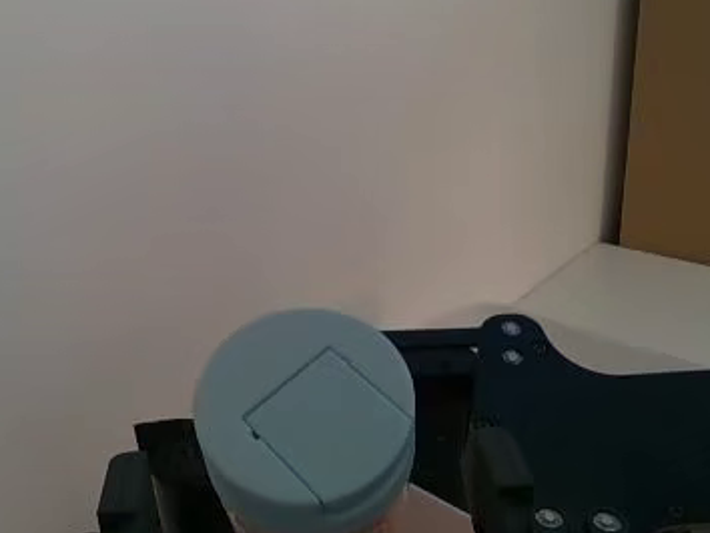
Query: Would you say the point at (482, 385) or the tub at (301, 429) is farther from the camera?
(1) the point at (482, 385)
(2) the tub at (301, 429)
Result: (1)
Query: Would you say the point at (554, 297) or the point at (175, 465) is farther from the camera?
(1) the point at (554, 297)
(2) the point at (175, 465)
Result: (1)
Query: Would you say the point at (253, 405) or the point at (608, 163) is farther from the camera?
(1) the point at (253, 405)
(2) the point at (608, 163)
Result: (2)
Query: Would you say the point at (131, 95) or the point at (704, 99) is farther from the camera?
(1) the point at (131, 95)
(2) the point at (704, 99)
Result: (2)
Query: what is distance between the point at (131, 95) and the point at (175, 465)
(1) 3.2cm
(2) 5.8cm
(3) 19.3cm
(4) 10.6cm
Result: (3)
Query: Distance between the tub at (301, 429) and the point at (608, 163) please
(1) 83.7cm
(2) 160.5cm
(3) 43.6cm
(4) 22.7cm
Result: (1)
